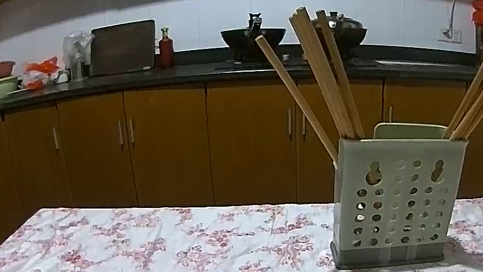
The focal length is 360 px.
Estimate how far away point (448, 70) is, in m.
1.51
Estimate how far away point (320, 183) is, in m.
1.62
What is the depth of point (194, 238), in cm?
44.1
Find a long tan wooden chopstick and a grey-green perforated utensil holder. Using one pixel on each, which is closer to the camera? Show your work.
Long tan wooden chopstick: pixel (472, 91), depth ≈ 29.4 cm
Grey-green perforated utensil holder: pixel (394, 181), depth ≈ 34.0 cm
Depths: 29.4 < 34.0
Closer to the camera: long tan wooden chopstick
